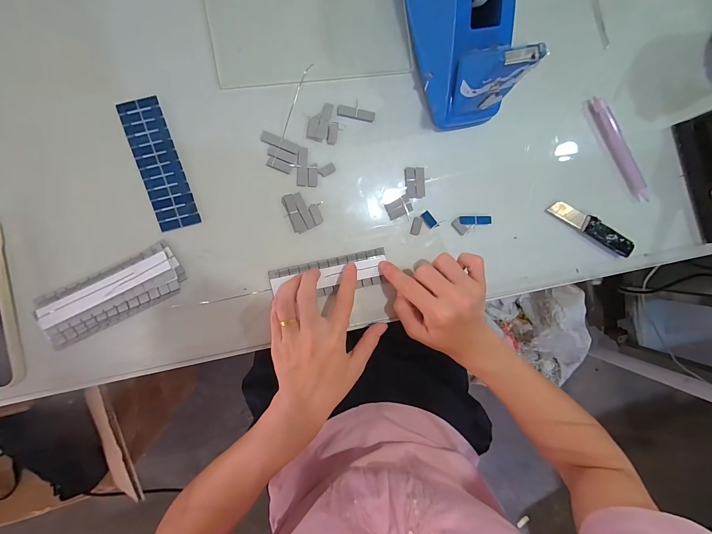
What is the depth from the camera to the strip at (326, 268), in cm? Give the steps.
Opposite edges: (269, 283), (385, 258)
True span parallel to the image plane ~ 12.8 cm
Span in pixels = sqrt((385 - 269)**2 + (283 - 258)**2) = 119 px
Focal length ~ 310 px
Depth = focal length * true span / span in pixels = 310 * 12.8 / 119 = 33.3 cm
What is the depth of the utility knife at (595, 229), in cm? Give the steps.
Opposite edges: (553, 203), (632, 251)
True span parallel to the image plane ~ 11.1 cm
Span in pixels = sqrt((632 - 553)**2 + (251 - 203)**2) = 92 px
Depth = focal length * true span / span in pixels = 310 * 11.1 / 92 = 37.4 cm
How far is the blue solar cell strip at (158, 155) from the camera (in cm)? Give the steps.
Opposite edges: (135, 100), (182, 227)
True span parallel to the image plane ~ 13.4 cm
Span in pixels = sqrt((182 - 135)**2 + (227 - 100)**2) = 135 px
Depth = focal length * true span / span in pixels = 310 * 13.4 / 135 = 30.8 cm
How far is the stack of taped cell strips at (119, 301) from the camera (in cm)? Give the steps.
Opposite edges: (40, 328), (179, 262)
True span parallel to the image plane ~ 14.8 cm
Span in pixels = sqrt((179 - 40)**2 + (328 - 262)**2) = 154 px
Depth = focal length * true span / span in pixels = 310 * 14.8 / 154 = 29.8 cm
